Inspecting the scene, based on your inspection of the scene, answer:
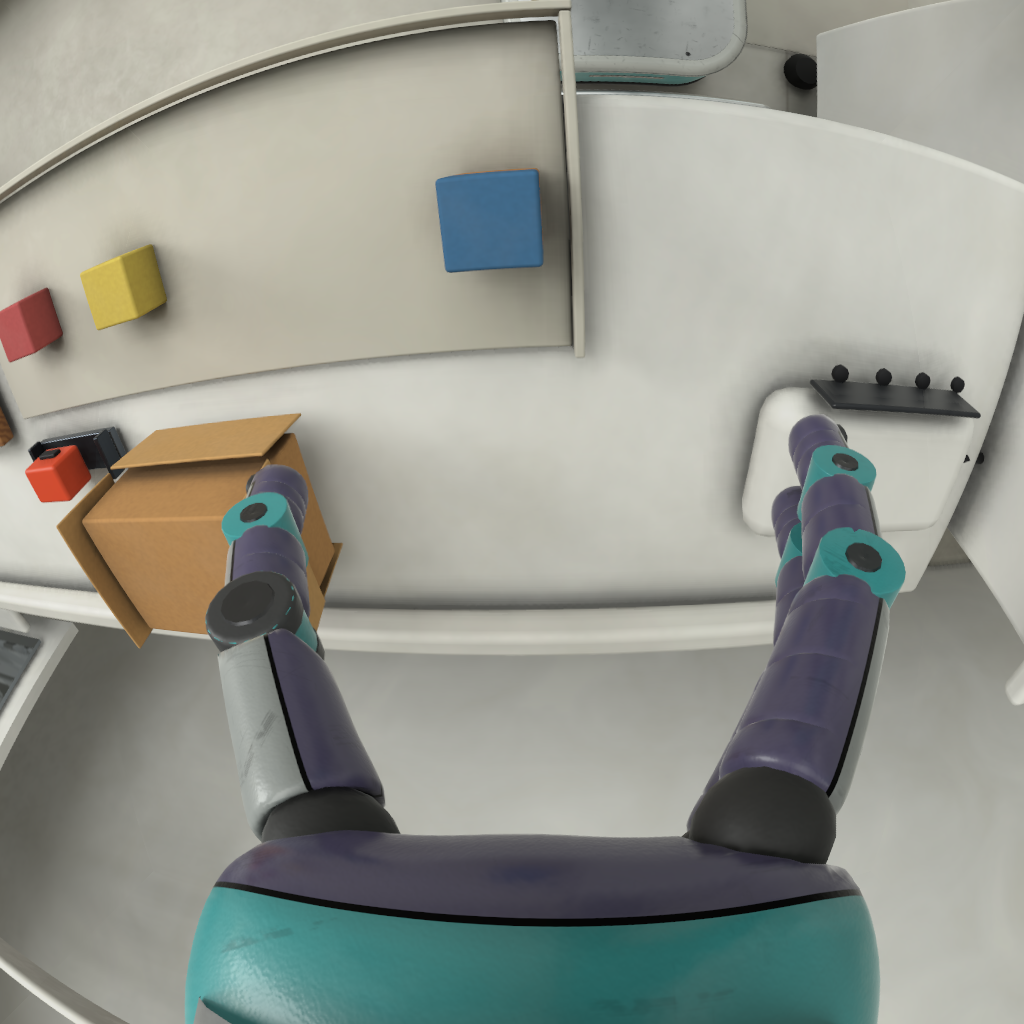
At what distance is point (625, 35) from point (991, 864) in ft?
6.757

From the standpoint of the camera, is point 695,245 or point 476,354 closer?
point 695,245

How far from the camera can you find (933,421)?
0.390 metres

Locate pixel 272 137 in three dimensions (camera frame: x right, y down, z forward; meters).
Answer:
(-0.190, -0.296, 0.318)

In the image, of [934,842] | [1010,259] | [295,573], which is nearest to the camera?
[295,573]

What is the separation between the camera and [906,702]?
1234 millimetres

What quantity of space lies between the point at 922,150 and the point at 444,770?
4.896ft

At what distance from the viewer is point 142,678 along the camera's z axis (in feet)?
4.941

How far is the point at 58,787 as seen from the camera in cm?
112.3

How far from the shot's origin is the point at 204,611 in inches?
16.15

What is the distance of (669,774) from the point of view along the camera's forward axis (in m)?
1.207

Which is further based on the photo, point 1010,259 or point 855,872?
point 855,872

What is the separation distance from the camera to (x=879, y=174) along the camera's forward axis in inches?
12.13

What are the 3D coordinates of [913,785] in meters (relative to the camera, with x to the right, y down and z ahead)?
(1.101, 0.750, 1.027)

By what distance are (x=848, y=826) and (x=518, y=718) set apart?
0.952m

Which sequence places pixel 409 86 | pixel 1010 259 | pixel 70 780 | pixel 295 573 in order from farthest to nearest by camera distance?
pixel 70 780, pixel 1010 259, pixel 409 86, pixel 295 573

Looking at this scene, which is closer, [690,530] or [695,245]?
[695,245]

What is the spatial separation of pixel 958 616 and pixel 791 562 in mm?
2104

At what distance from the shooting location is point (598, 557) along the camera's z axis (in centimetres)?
58.6

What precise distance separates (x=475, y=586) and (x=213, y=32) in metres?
1.392

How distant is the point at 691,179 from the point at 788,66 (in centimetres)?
93.9

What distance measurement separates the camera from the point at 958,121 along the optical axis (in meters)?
0.370

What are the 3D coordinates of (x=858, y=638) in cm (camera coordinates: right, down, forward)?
(4.3, 1.6, 5.5)
